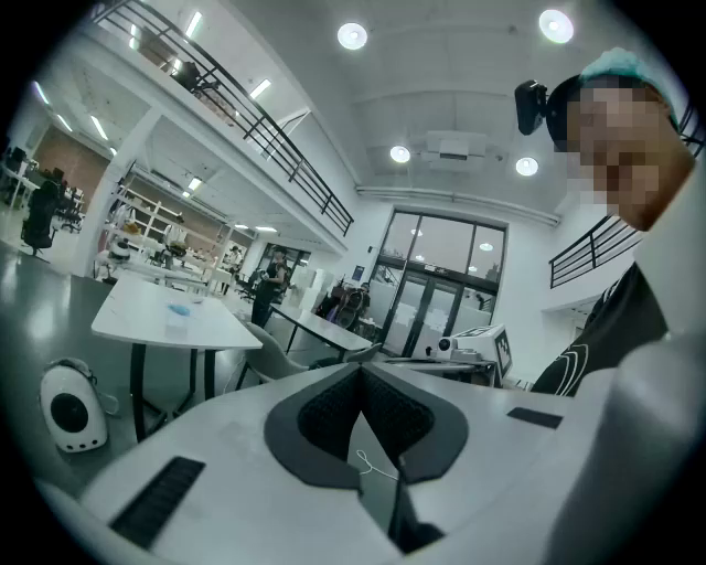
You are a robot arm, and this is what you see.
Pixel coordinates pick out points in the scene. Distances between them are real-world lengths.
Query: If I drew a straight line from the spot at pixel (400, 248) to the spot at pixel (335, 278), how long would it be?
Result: approx. 2.16 metres
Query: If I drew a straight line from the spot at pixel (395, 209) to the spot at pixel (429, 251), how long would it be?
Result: approx. 1.87 metres
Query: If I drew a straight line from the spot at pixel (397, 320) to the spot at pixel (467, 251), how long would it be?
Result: approx. 2.69 metres
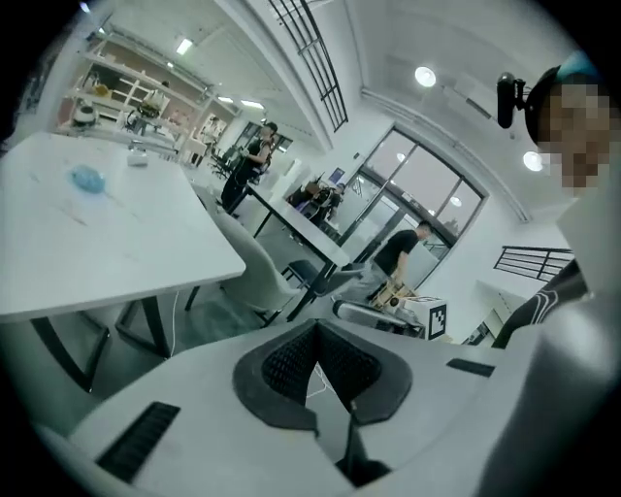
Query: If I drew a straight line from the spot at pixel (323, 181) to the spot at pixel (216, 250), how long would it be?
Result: approx. 4.15 metres
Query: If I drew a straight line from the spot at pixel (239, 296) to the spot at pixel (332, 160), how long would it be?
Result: approx. 4.45 metres
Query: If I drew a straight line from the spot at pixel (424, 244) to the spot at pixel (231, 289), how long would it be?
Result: approx. 4.43 metres
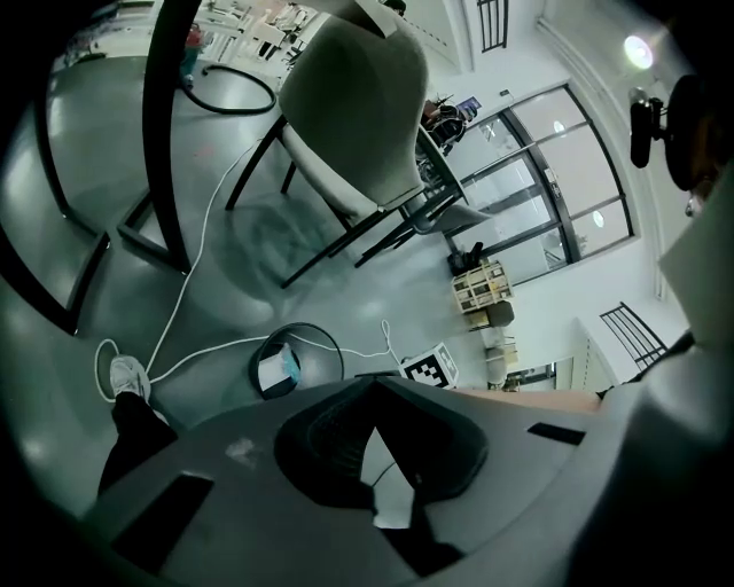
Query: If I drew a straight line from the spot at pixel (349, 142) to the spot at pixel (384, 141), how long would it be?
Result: approx. 0.06 metres
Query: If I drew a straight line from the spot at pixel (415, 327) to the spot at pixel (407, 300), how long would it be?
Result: approx. 0.23 metres
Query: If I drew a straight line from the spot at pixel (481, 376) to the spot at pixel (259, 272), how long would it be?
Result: approx. 3.46 metres
